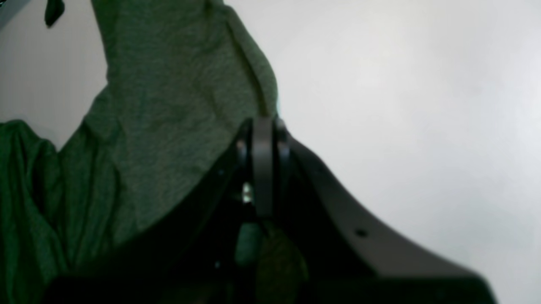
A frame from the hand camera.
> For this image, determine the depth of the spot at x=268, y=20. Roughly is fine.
approximately 119 millimeters
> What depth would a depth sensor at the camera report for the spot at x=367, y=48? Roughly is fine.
approximately 102 millimeters
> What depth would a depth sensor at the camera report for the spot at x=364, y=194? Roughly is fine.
approximately 94 millimeters
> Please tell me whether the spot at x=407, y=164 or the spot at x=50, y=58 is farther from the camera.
the spot at x=50, y=58
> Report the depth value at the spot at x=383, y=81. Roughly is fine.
approximately 98 millimeters
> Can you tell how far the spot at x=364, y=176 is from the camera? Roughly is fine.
approximately 95 millimeters
